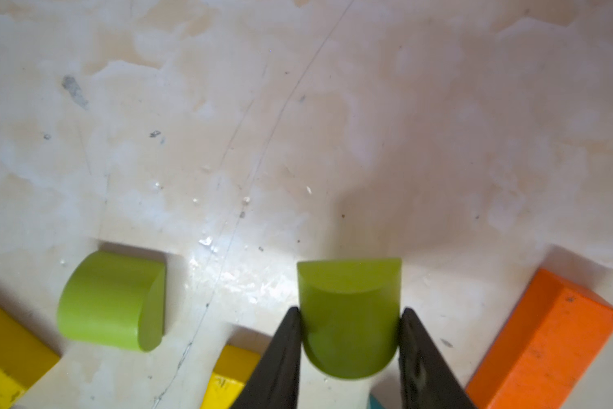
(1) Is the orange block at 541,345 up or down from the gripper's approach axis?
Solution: down
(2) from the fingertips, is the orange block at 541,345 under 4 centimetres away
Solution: nope
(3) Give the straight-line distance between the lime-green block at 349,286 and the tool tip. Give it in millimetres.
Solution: 19
